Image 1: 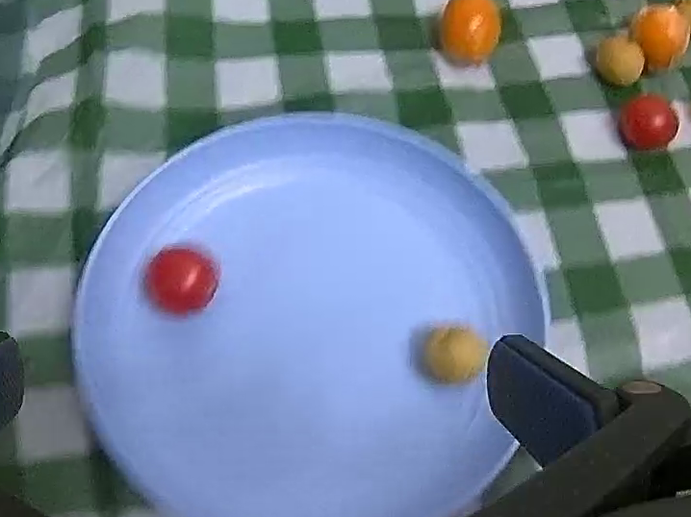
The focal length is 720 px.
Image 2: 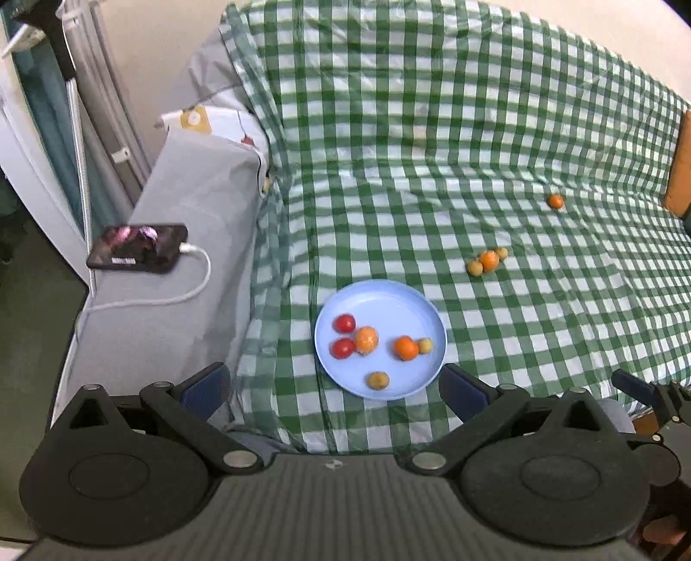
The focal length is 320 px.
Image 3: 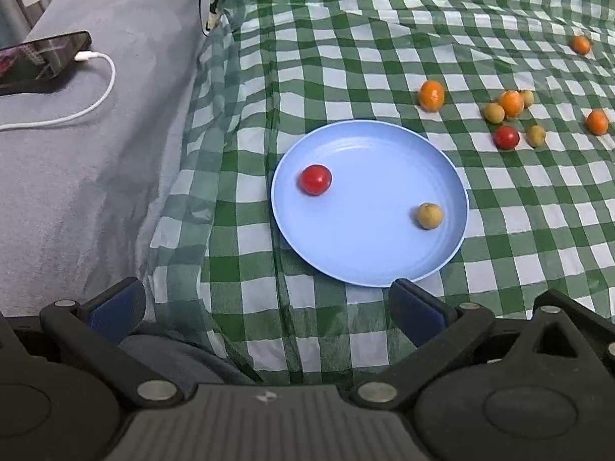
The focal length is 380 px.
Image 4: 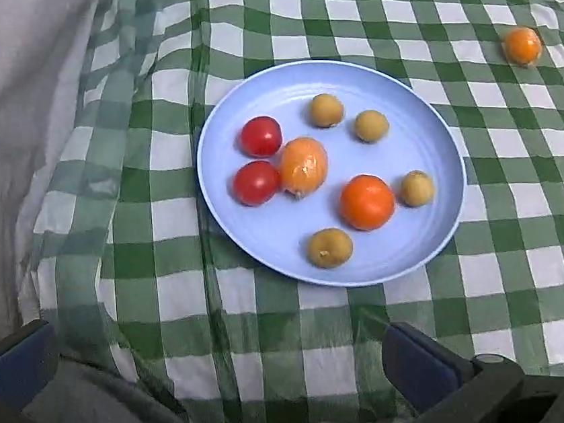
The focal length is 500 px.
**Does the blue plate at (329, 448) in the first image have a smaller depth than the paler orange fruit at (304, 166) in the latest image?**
yes

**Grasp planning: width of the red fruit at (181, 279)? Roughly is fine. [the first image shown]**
approximately 33 millimeters

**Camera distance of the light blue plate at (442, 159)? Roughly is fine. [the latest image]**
approximately 354 millimeters

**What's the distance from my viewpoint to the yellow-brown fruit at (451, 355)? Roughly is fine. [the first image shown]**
approximately 276 millimeters

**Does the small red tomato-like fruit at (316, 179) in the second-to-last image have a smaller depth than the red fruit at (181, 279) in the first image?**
no

